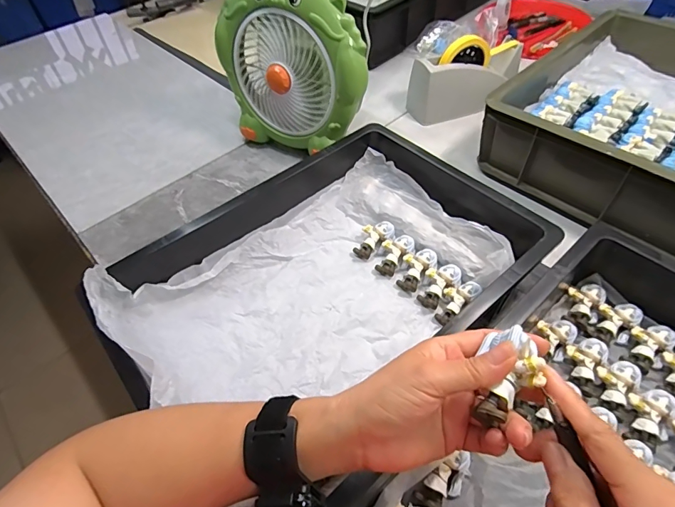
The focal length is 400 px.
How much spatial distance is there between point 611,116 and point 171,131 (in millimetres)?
696

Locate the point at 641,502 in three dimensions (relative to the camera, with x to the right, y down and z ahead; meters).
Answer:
(0.142, 0.116, 0.189)

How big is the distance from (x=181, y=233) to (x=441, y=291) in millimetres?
306

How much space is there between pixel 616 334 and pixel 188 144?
0.674 metres

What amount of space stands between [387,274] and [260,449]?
29.3cm

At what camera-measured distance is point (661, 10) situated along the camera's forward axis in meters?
1.486

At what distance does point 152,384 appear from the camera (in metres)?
0.329

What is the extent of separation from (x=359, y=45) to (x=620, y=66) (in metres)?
0.474

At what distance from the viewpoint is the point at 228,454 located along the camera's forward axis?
249 mm

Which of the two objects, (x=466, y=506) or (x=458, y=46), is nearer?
(x=466, y=506)

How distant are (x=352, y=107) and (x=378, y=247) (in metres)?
0.205

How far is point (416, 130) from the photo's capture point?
0.687 meters

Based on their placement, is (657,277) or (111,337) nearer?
(111,337)

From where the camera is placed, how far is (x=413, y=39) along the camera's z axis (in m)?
0.845

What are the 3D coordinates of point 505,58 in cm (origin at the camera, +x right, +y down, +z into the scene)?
(28.6, -33.2, 69.0)

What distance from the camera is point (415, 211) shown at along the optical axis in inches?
21.08

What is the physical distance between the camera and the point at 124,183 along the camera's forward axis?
65.0 cm

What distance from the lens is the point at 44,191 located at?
0.661 metres

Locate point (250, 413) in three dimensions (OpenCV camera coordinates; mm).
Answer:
(-56, 104, 264)

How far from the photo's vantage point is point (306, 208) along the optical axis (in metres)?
0.548

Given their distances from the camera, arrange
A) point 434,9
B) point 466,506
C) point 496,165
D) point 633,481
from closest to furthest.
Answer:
point 633,481
point 466,506
point 496,165
point 434,9

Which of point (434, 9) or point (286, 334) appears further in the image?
point (434, 9)

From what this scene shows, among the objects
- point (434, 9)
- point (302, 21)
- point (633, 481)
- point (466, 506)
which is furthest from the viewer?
point (434, 9)
